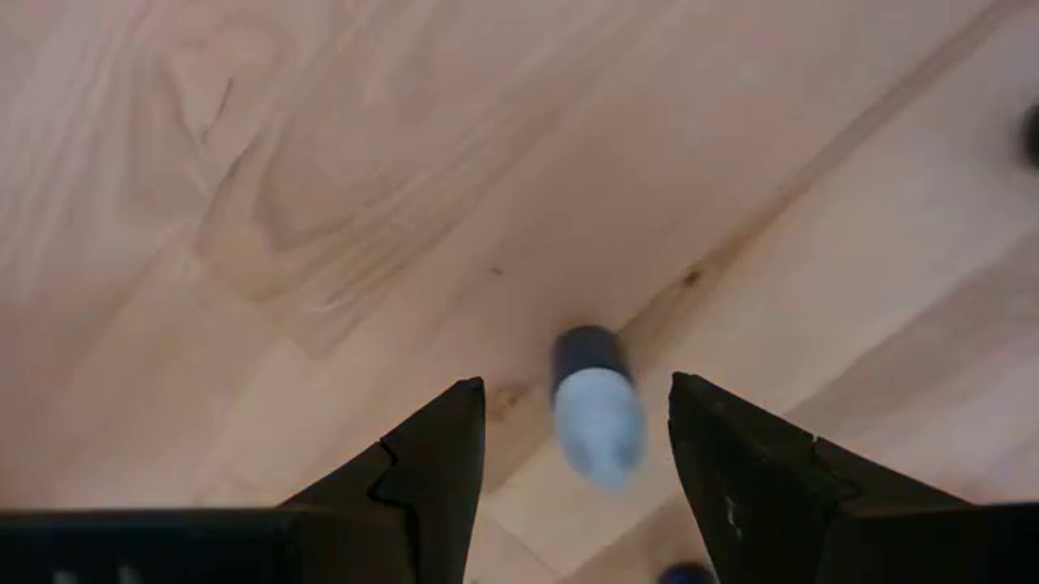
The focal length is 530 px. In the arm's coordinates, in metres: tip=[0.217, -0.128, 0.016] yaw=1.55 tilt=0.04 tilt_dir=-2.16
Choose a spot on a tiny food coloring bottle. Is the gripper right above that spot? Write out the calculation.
Tiny food coloring bottle: pixel (596, 414)
Spot straight below the gripper: (568, 352)
Offset right in the picture ≈ 0.005 m
Offset up in the picture ≈ -0.009 m
Picture right, in the arm's axes = (cos(yaw), sin(yaw)) = (cos(1.55), sin(1.55)) = (0.021, 1.000)
Picture up, in the arm's axes = (-sin(yaw), cos(yaw)) = (-1.000, 0.021)
Move = offset right × picture right + offset up × picture up = 0.005 × (0.021, 1.000) + (-0.009) × (-1.000, 0.021) = (0.009, 0.005) m
New position = tip + move = (0.217, -0.128) + (0.009, 0.005) = (0.226, -0.123) m
Length of the move = √(0.009² + 0.005²) = 0.010 m
Lined up (within 0.02 m)? 0.010 < 0.02, so yes
